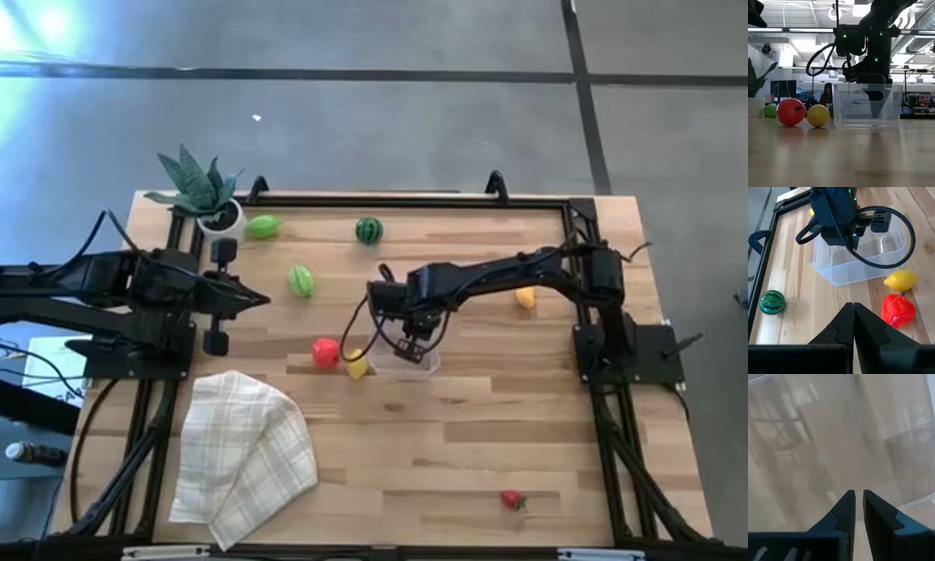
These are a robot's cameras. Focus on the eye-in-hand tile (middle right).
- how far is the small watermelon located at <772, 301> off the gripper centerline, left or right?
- Something like 175 mm left.
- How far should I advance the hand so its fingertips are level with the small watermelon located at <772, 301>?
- Something like 264 mm.
